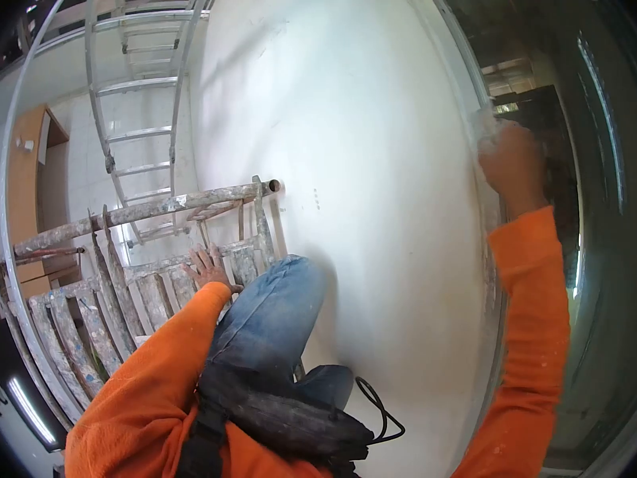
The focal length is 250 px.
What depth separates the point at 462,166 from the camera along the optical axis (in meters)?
0.337

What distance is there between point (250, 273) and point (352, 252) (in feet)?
0.992

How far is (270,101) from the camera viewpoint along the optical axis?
0.715m

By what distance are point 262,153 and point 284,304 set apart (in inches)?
23.07

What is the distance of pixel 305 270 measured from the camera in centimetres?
52.9

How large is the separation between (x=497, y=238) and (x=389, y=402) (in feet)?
2.001

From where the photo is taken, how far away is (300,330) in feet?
1.515

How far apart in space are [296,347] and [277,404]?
19.2cm

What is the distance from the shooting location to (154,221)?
1644mm

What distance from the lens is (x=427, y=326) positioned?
459mm

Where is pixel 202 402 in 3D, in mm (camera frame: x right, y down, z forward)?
(-128, 176, 200)

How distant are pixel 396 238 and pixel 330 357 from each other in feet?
1.814

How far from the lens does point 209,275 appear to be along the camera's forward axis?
596mm

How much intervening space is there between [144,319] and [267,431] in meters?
0.502

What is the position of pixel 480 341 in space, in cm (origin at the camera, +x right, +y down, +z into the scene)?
(31.2, 20.0, 36.9)

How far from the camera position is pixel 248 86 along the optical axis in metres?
0.820

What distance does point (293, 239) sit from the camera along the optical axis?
82.8 cm

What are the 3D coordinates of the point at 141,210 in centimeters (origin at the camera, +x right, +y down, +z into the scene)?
(-44.4, -6.9, 49.5)
